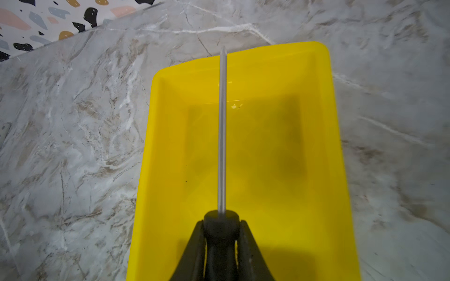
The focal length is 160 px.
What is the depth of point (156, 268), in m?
0.162
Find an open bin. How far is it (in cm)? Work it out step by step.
Location: (326, 73)
Endpoints: (142, 161), (343, 161)
Size in pixels = 343 − 142 = 201 px
Physical size ≈ 17.5 cm
Distance = focal length × physical size / size in pixels = 160 × 17.5 / 201 = 13.9 cm
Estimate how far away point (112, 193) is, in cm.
24.9
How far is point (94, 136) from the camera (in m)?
0.288
